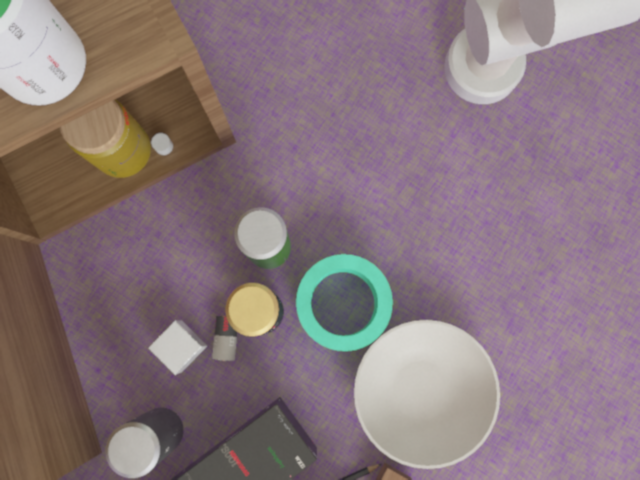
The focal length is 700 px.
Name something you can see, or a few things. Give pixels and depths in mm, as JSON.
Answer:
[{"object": "cap", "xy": [162, 144], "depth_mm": 818}, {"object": "bowl", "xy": [427, 394], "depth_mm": 816}]

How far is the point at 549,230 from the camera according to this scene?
0.845m

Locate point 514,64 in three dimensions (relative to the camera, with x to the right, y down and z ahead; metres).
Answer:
(0.232, -0.209, 0.833)

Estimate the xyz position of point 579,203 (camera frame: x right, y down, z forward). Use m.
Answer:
(0.315, -0.044, 0.849)

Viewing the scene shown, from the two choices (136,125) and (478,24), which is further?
(136,125)

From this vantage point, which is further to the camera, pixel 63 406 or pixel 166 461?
pixel 166 461

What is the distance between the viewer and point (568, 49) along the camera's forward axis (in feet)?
2.863

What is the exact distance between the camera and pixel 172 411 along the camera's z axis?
2.646 ft

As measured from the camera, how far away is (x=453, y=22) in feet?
2.873

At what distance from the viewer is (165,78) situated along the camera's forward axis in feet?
2.780

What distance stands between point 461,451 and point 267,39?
542 mm

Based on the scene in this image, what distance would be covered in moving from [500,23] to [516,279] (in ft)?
0.999

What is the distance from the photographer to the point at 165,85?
84.6cm

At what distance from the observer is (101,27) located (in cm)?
56.8

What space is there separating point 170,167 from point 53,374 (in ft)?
0.880

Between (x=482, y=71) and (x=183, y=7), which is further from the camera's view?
(x=183, y=7)

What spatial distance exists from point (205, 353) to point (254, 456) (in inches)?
5.71

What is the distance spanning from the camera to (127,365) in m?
0.822
